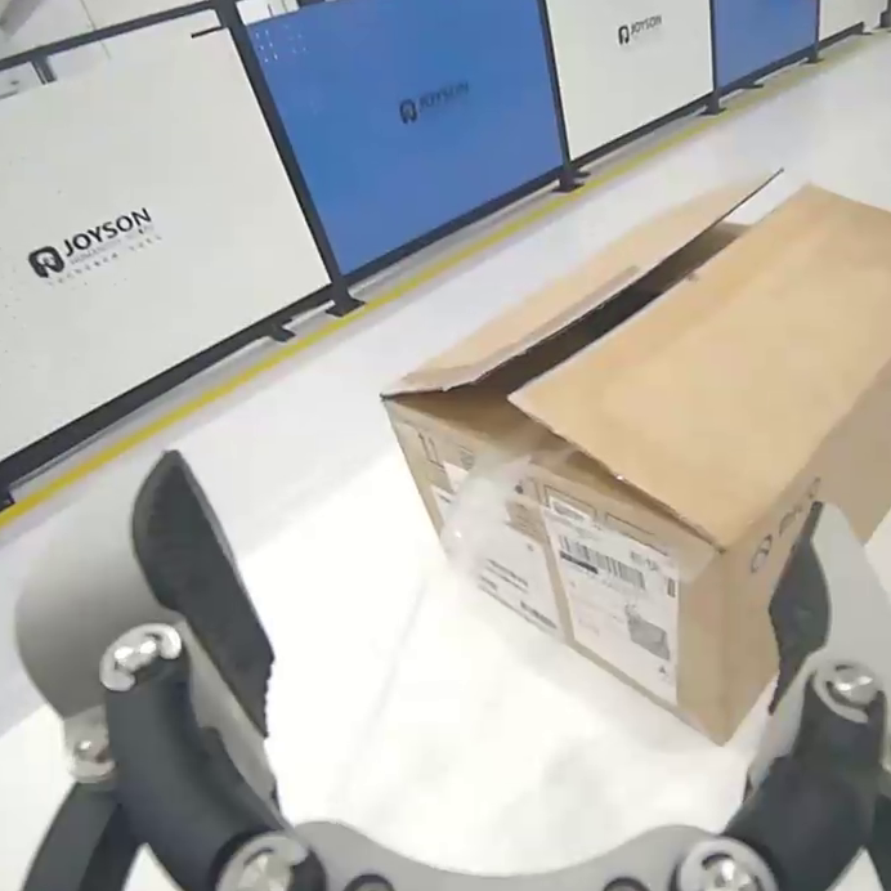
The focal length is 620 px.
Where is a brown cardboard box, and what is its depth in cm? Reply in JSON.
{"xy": [654, 419], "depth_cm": 28.5}
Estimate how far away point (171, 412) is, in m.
2.271
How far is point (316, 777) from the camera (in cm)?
37.7
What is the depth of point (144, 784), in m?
0.071
